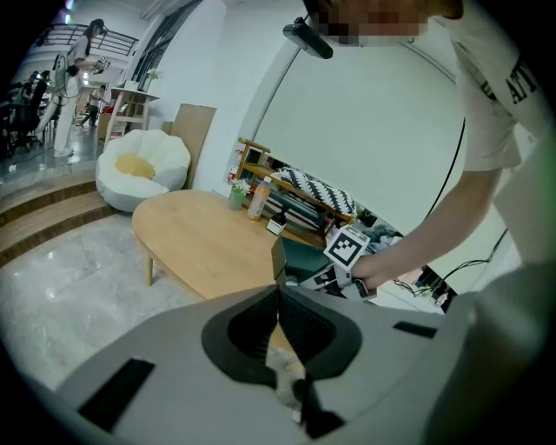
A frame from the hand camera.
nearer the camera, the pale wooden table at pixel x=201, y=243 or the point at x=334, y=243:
The point at x=334, y=243
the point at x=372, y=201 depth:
38.1 in
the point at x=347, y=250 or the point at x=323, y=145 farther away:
The point at x=323, y=145
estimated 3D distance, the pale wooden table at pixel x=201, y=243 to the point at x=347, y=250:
16.3 in
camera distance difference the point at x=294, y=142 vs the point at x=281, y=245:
22.6 in
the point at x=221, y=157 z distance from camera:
40.2 in
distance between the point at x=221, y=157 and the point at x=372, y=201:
52.5 in
